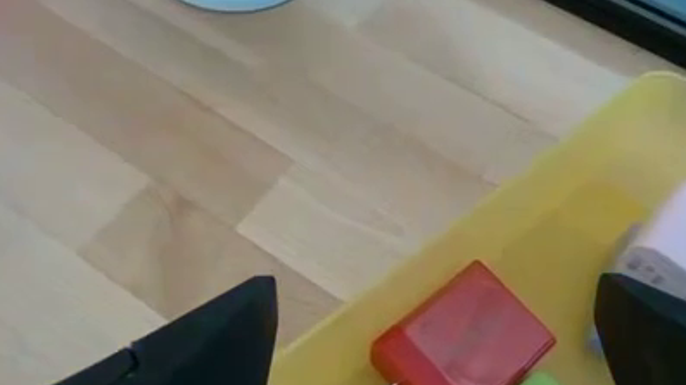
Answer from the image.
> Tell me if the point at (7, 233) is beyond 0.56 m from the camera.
no
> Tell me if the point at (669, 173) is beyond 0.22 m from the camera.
yes
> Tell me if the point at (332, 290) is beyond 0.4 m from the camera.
no
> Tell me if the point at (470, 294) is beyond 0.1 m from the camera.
yes
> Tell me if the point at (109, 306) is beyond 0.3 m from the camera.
no
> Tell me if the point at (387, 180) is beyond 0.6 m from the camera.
no
